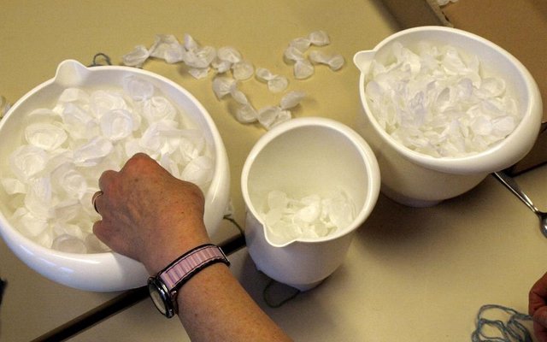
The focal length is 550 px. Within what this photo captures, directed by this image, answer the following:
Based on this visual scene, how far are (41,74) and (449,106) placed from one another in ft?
1.77

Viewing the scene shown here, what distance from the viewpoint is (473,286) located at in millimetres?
646

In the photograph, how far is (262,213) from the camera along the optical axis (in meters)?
0.61

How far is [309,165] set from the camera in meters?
0.64

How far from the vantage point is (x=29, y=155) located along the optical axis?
1.86ft

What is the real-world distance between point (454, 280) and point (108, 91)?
0.45 metres

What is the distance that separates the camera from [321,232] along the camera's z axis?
61cm

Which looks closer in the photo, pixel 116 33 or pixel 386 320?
pixel 386 320

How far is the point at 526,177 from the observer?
727 millimetres

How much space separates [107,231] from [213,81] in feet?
1.09

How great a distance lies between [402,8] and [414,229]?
1.09 feet

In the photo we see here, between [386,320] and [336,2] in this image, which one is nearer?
[386,320]

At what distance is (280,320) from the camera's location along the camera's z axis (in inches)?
24.4

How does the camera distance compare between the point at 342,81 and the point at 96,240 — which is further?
the point at 342,81

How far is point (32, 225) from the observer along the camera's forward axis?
1.75 ft

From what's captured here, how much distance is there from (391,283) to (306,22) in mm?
411

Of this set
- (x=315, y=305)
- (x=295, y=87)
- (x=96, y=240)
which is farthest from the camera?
(x=295, y=87)

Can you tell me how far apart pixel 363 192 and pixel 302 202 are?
9 cm

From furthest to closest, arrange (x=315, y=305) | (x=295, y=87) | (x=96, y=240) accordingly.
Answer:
(x=295, y=87), (x=315, y=305), (x=96, y=240)

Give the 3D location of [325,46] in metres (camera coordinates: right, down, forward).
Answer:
(0.08, -0.18, 0.81)

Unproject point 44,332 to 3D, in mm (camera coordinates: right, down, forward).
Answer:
(-248, 174, 599)

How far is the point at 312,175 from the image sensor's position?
2.14ft

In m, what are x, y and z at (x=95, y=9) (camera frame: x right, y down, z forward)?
(-0.27, -0.24, 0.83)
